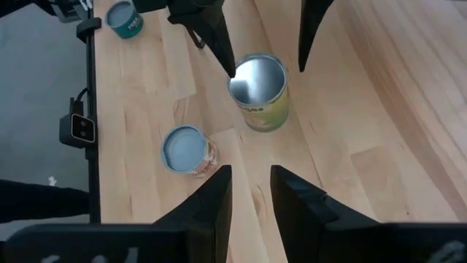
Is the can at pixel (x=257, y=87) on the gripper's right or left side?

right

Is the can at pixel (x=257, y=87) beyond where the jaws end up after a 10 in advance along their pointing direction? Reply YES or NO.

NO

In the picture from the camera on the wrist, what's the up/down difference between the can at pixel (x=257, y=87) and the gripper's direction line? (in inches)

0.5 in up

